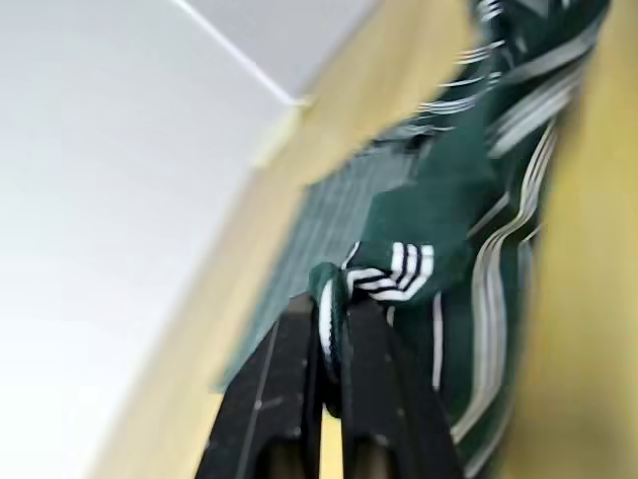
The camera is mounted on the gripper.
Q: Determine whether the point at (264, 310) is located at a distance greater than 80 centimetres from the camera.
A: No.
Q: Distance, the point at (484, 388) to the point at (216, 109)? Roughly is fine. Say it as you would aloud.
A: Eighty-eight centimetres.
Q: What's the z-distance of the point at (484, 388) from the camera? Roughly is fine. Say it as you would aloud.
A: Eleven centimetres.
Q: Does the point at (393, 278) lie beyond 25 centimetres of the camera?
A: No.
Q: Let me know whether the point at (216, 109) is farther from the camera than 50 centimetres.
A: Yes.
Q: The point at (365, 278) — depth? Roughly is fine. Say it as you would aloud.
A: Ten centimetres.
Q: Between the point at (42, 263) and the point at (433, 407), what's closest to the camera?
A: The point at (433, 407).
